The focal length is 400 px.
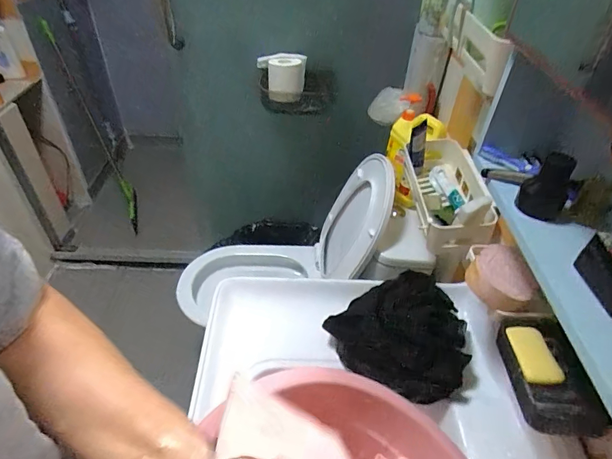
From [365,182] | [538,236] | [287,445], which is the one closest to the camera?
[287,445]

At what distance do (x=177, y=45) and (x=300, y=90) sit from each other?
43.8cm

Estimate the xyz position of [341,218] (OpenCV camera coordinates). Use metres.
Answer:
(0.110, -0.035, 1.228)

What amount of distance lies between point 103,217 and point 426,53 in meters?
1.692

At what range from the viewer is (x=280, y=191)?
1711 mm

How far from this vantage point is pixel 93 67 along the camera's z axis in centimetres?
190.1

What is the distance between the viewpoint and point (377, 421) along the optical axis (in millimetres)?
509

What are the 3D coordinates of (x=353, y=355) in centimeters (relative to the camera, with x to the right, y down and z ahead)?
(7.5, 19.6, 62.3)

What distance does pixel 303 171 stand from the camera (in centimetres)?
155.7

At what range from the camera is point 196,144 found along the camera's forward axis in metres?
1.865

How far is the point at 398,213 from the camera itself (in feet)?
3.570

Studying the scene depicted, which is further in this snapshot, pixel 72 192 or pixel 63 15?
pixel 72 192

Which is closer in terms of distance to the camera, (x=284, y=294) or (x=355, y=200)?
(x=284, y=294)

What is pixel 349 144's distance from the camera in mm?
1368

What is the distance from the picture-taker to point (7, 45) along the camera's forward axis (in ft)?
4.952

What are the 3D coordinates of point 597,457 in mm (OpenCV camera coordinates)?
(374, 292, 513)

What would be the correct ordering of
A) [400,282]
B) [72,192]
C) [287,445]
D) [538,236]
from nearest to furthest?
[287,445]
[538,236]
[400,282]
[72,192]

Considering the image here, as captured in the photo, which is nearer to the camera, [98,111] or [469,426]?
[469,426]

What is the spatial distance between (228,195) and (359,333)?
1.408m

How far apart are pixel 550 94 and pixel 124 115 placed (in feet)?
6.644

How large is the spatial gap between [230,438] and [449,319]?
43.1 cm

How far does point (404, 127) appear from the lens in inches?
40.58

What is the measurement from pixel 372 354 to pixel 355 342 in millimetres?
31
